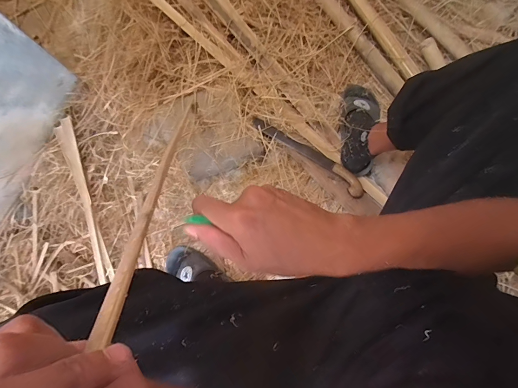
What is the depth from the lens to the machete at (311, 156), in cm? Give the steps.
Opposite edges: (255, 117), (364, 192)
Physical size across the line of sight ≈ 32.6 cm
Size in the image = √((364 - 255)² + (192 - 117)²) = 132 px
Focal length ≈ 310 px
Depth = focal length × physical size / size in the image = 310 × 32.6 / 132 = 76.6 cm
